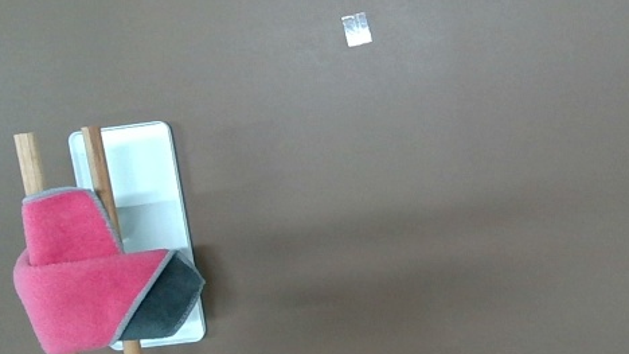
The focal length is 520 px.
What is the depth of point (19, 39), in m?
0.542
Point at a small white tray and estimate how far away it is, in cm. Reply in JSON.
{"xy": [140, 150], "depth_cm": 54.8}
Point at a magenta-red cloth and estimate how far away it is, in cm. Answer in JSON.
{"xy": [84, 287], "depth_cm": 43.0}
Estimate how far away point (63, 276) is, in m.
0.426
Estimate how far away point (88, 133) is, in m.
0.448
